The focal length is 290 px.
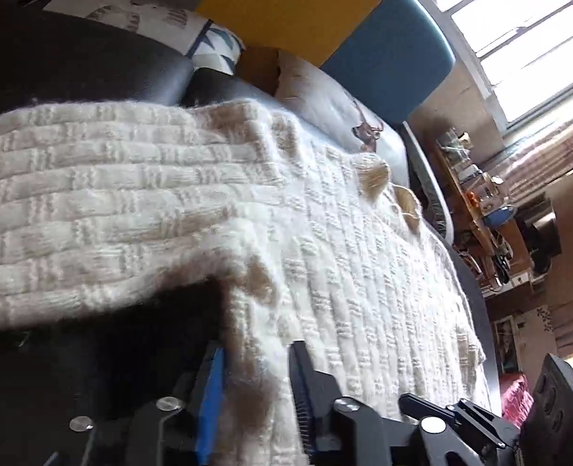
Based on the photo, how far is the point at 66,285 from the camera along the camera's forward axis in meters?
0.083

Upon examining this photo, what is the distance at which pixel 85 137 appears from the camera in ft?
0.373

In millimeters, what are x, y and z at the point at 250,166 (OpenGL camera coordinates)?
(-23, 44, -186)

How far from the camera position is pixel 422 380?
8.98 inches

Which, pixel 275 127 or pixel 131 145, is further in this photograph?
pixel 275 127

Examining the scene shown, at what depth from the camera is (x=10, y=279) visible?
0.068m

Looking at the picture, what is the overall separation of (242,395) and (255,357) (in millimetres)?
18

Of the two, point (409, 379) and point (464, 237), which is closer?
point (409, 379)

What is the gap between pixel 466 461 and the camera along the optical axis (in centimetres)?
4.8

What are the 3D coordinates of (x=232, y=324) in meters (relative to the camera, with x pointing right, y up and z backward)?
(-0.023, -0.040, -0.122)

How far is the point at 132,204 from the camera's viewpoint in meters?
0.117

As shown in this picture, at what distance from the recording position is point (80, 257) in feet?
0.295

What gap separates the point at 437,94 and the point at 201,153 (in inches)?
53.77

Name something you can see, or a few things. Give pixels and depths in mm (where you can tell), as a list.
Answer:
- sweater (251,394): 109 mm
- cluttered desk (478,195): 1232 mm
- window (530,20)

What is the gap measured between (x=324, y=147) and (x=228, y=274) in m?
0.192

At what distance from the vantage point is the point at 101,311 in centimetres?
9.1

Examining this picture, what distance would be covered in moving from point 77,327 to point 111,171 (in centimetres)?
7.3
